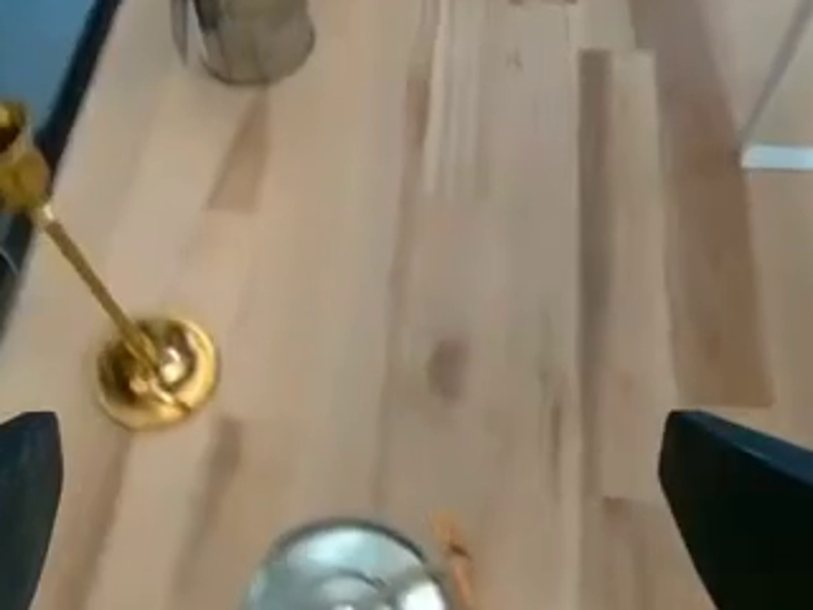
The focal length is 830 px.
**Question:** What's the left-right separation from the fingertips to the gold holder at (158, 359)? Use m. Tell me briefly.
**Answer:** Probably 0.086 metres to the left.

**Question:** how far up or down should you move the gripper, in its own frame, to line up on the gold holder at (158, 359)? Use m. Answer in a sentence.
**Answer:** Shift 0.126 metres down.

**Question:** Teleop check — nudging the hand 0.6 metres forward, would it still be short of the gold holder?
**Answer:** nope

